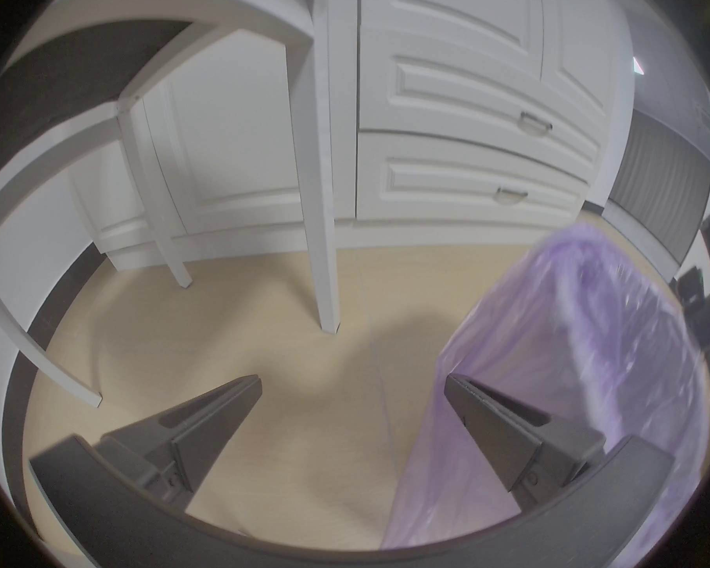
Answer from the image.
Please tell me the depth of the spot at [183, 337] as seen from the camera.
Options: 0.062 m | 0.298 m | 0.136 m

0.298 m

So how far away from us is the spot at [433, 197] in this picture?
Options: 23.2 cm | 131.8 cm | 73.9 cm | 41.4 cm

41.4 cm

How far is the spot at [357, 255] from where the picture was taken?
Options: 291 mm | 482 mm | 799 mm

482 mm

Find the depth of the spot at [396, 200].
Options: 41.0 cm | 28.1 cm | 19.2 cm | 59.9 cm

41.0 cm

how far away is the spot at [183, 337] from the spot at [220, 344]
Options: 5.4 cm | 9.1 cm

9.1 cm

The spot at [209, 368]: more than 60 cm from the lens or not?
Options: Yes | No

No

